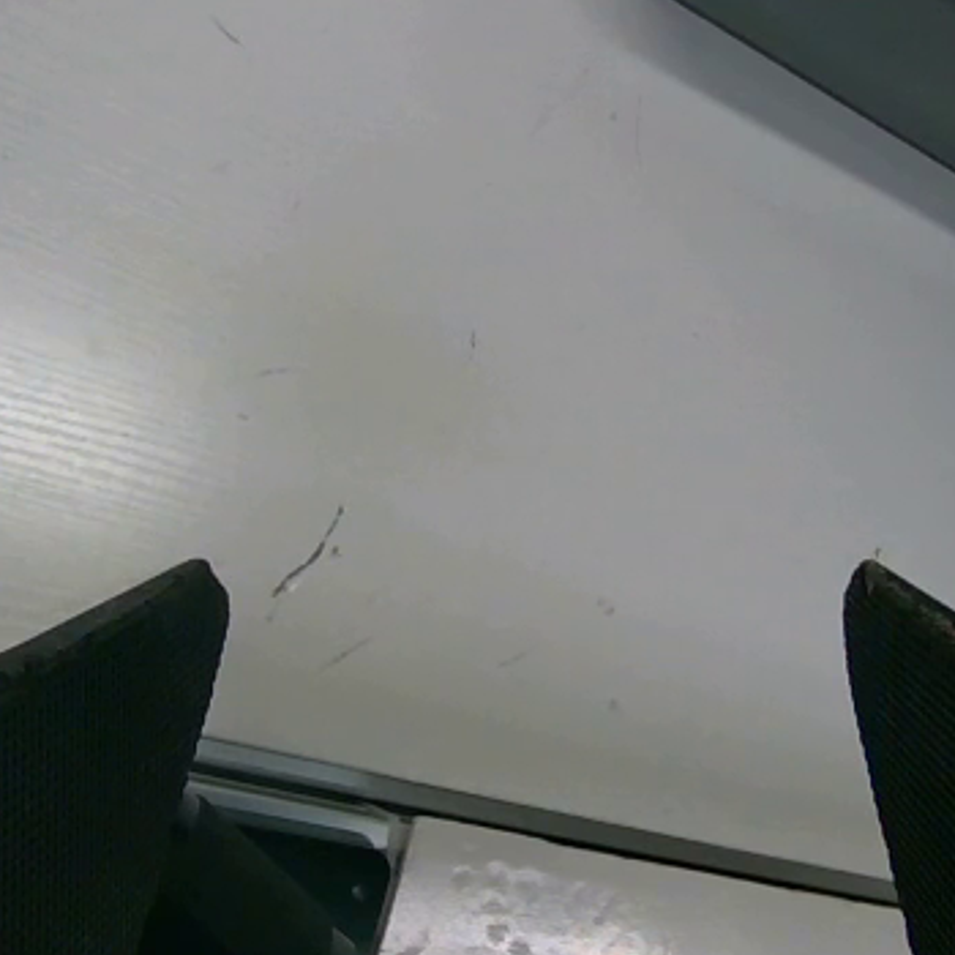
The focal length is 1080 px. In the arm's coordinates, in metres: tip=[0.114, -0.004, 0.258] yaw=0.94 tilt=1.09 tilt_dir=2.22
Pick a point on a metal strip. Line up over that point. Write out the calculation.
Metal strip: pixel (601, 841)
Going straight down, the gripper lands at: (209, 587)
Gap right in the image ≈ 0.155 m
Gap up in the image ≈ -0.099 m
Image right, in the arm's axes = (cos(yaw), sin(yaw)) = (cos(0.94), sin(0.94)) = (0.590, 0.808)
Image up, in the arm's axes = (-sin(yaw), cos(yaw)) = (-0.808, 0.590)
Move = gap right × image right + gap up × image up = 0.155 × (0.590, 0.808) + (-0.099) × (-0.808, 0.590) = (0.171, 0.067) m
Goal = tip + move = (0.114, -0.004) + (0.171, 0.067) = (0.285, 0.063) m
Distance to move = √(0.171² + 0.067²) = 0.184 m
Lined up to begin with (within 0.02 m)? 0.184 ≥ 0.02, so no
